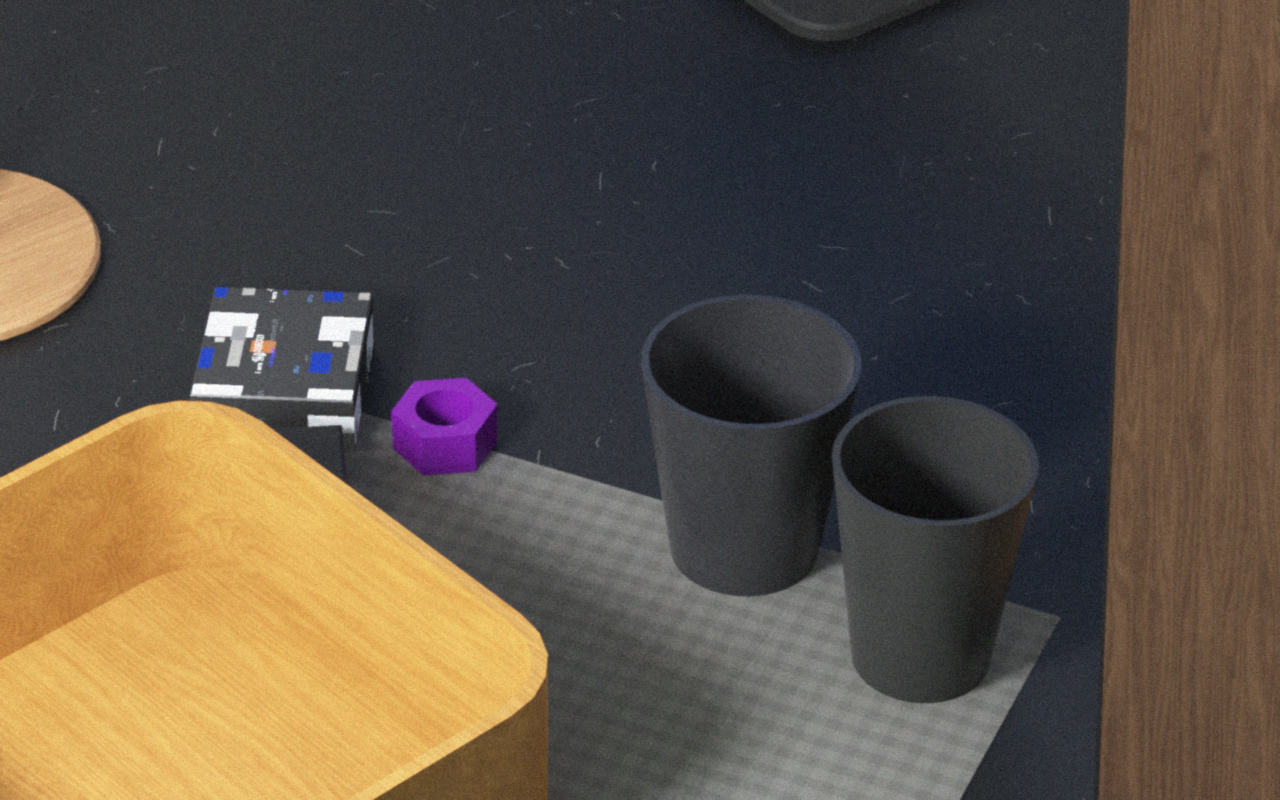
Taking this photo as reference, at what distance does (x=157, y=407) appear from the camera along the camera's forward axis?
1549 mm

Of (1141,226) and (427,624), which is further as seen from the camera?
(1141,226)

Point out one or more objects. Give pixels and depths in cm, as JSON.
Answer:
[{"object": "nut", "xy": [444, 426], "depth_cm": 164.5}]

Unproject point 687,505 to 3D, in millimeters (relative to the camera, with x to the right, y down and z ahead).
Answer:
(19, 42, 1569)

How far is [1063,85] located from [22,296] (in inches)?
20.04

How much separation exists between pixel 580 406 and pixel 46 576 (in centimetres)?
25.9

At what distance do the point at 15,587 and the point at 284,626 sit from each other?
4.25 inches

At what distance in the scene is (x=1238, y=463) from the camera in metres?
2.811

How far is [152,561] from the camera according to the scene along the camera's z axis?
158.8 centimetres

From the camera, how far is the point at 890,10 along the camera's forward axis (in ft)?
6.319

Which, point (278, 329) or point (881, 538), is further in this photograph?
point (278, 329)

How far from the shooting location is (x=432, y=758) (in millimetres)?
1394

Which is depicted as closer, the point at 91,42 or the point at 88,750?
the point at 88,750

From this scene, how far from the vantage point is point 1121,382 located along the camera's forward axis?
9.460 ft

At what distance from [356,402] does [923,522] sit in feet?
0.965

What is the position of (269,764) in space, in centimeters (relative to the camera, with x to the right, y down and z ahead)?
(-14.1, 13.9, 150.9)

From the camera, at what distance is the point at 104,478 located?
1546 mm

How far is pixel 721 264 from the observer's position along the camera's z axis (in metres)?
1.773
